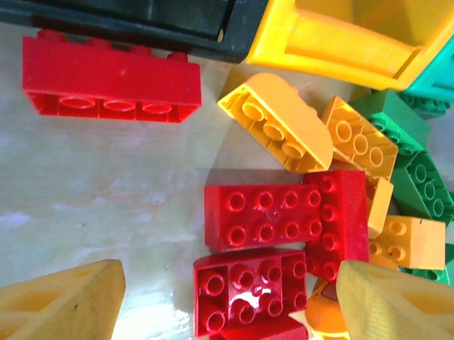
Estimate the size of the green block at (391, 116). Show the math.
Actual size ≈ 5.4 cm
Endpoints: (369, 95), (424, 149)
Size in the image = √((424 - 369)² + (149 - 95)²) = 77 px
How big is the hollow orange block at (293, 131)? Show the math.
Actual size ≈ 6.3 cm
Endpoints: (242, 84), (329, 165)
Size in the image = √((329 - 242)² + (165 - 84)²) = 119 px
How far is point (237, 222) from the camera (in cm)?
13.4
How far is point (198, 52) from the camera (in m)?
0.124
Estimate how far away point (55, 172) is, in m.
0.120
